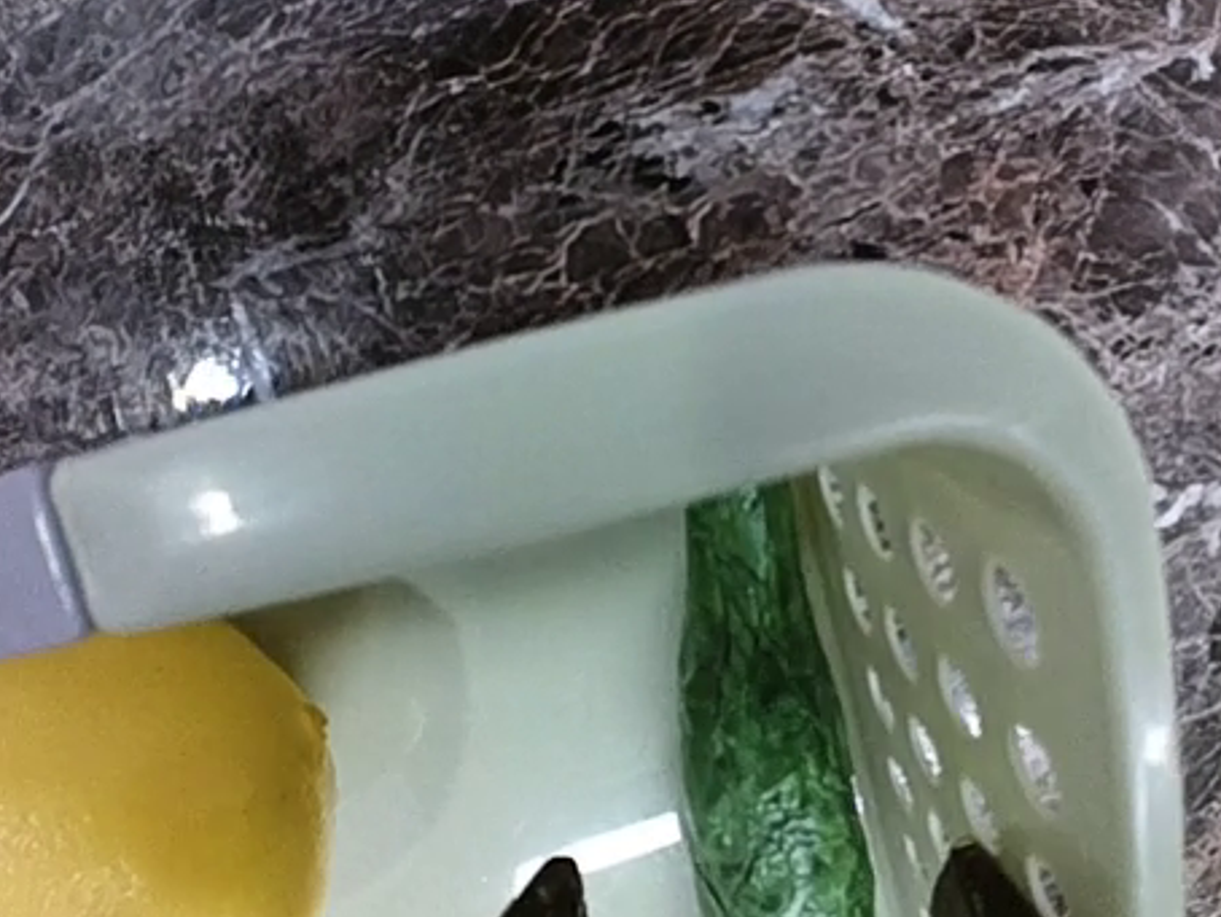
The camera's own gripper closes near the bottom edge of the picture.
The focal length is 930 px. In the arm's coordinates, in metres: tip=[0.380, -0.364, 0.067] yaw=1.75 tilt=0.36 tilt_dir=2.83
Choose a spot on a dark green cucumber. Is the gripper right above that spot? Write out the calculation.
Dark green cucumber: pixel (775, 829)
Going straight down, the gripper lands at: (741, 816)
Gap right in the image ≈ 0.005 m
Gap up in the image ≈ -0.002 m
Image right, in the arm's axes = (cos(yaw), sin(yaw)) = (cos(1.75), sin(1.75)) = (-0.178, 0.984)
Image up, in the arm's axes = (-sin(yaw), cos(yaw)) = (-0.984, -0.178)
Move = gap right × image right + gap up × image up = 0.005 × (-0.178, 0.984) + (-0.002) × (-0.984, -0.178) = (0.001, 0.005) m
Goal = tip + move = (0.380, -0.364) + (0.001, 0.005) = (0.381, -0.359) m
Length of the move = √(0.001² + 0.005²) = 0.005 m
Lined up (within 0.02 m)? 0.005 < 0.02, so yes
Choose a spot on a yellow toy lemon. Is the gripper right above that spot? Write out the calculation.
Yellow toy lemon: pixel (116, 797)
Going straight down, the gripper lands at: (741, 816)
Gap right in the image ≈ -0.077 m
Gap up in the image ≈ 0.009 m
Image right, in the arm's axes = (cos(yaw), sin(yaw)) = (cos(1.75), sin(1.75)) = (-0.178, 0.984)
Image up, in the arm's axes = (-sin(yaw), cos(yaw)) = (-0.984, -0.178)
Move = gap right × image right + gap up × image up = -0.077 × (-0.178, 0.984) + 0.009 × (-0.984, -0.178) = (0.005, -0.077) m
Goal = tip + move = (0.380, -0.364) + (0.005, -0.077) = (0.385, -0.441) m
Length of the move = √(0.005² + (-0.077)²) = 0.077 m
Lined up (within 0.02 m)? 0.077 ≥ 0.02, so no
